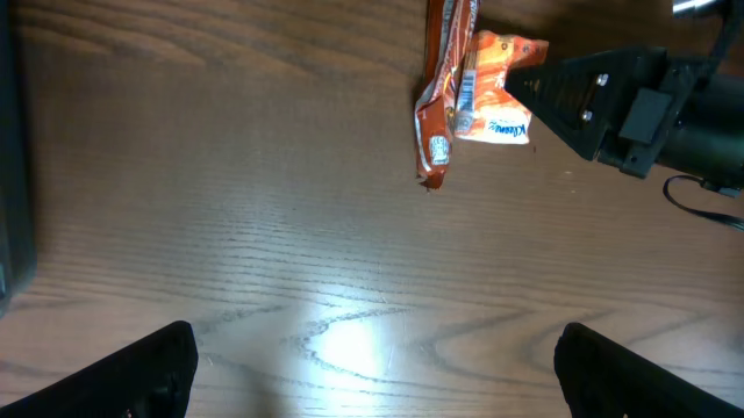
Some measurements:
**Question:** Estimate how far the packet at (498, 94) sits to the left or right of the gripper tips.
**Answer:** right: 8.5 cm

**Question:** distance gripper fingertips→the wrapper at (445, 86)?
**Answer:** 20.2 cm

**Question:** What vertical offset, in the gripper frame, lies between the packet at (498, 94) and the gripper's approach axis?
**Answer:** up: 2.9 cm

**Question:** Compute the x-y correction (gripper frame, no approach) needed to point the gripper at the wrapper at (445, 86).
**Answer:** right: 4.7 cm, up: 3.5 cm

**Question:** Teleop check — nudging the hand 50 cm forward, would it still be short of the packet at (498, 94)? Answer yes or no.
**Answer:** no

